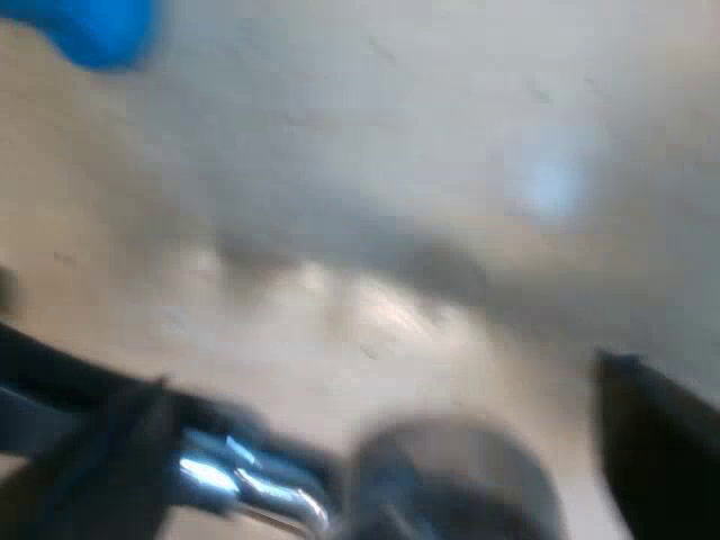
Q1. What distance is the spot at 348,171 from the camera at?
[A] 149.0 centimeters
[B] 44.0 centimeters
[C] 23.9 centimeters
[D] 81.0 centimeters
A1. [C]

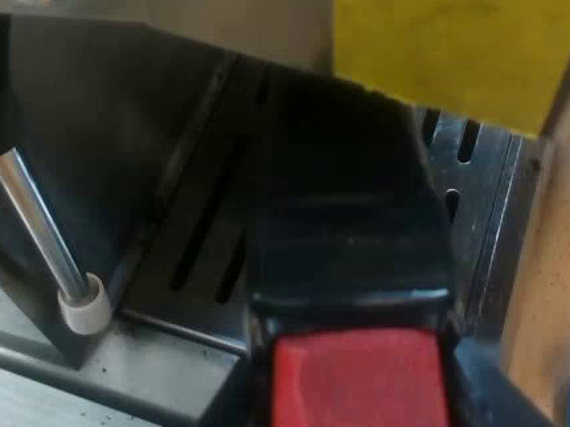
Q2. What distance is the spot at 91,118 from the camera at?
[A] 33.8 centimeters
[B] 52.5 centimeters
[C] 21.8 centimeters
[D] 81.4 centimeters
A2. [C]

